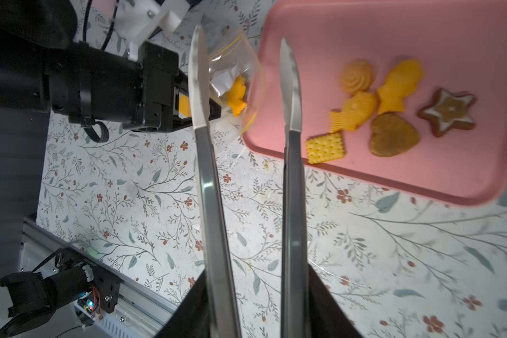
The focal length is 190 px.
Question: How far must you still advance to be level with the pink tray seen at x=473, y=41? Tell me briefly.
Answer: Around 18.3 centimeters forward.

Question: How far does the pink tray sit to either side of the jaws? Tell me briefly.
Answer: 23.2 centimeters right, roughly.

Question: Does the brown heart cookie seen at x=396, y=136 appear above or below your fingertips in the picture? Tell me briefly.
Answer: The brown heart cookie seen at x=396, y=136 appears above the fingertips in the picture.

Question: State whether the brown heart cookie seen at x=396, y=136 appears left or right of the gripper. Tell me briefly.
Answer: Should be right.

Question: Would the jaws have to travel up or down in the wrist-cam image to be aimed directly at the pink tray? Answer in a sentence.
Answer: Camera frame says up.

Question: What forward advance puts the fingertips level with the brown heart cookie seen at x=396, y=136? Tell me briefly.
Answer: 15.2 centimeters from the fingertips.

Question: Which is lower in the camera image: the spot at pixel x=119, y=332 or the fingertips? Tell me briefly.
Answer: The spot at pixel x=119, y=332 is lower in the camera image.

